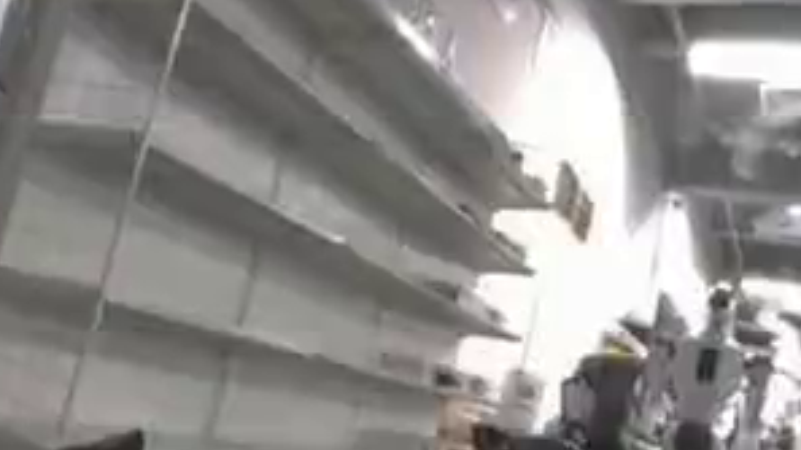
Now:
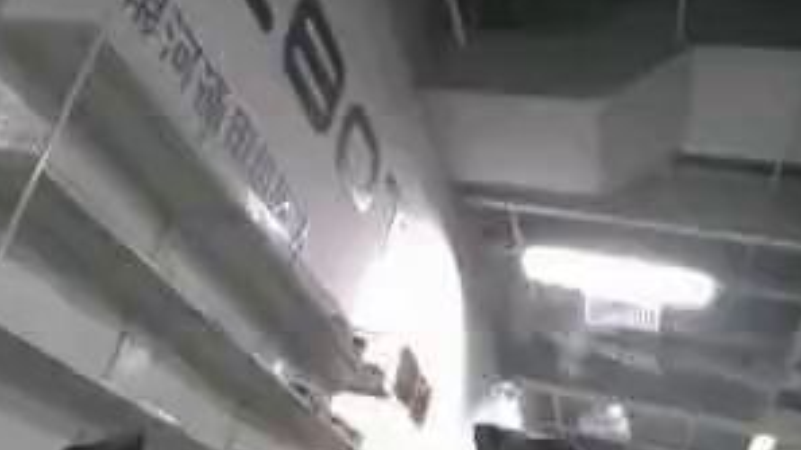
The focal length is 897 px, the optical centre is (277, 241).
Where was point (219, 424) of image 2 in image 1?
[386, 244]
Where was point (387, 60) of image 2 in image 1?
out of view
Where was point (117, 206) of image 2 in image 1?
[264, 35]
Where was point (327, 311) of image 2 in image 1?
[482, 126]
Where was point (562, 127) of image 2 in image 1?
out of view
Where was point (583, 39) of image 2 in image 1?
out of view
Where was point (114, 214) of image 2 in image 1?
[262, 43]
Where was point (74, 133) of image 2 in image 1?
out of view
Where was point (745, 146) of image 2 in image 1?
out of view
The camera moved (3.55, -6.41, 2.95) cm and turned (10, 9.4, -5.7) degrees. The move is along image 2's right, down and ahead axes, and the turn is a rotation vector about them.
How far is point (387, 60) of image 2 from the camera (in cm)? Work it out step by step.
Match in image 1: out of view, so can't triangulate
Depth by eye ≈ 477.2 cm
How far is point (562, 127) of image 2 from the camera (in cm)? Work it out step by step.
Match in image 1: out of view, so can't triangulate
Depth by eye ≈ 531.2 cm
